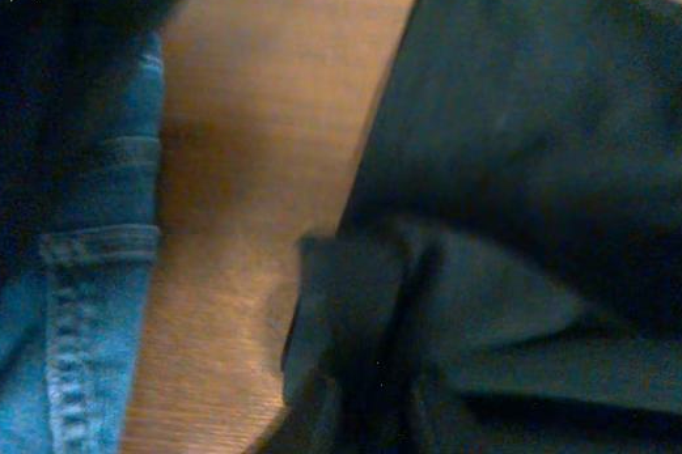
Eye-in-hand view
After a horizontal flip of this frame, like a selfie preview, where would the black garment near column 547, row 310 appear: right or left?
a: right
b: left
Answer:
b
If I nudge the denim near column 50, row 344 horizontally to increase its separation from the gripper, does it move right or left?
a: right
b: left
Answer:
b
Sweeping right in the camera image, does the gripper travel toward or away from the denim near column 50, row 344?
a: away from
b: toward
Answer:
a
